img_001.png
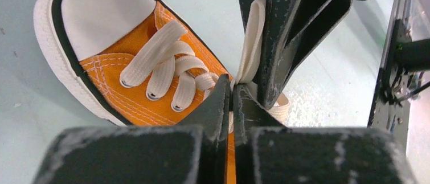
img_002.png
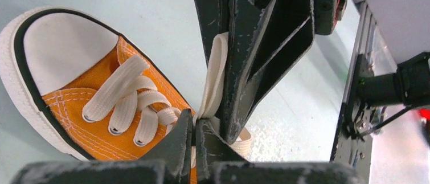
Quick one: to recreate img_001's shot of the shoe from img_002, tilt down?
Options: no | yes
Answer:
yes
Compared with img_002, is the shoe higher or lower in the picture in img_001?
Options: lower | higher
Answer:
higher
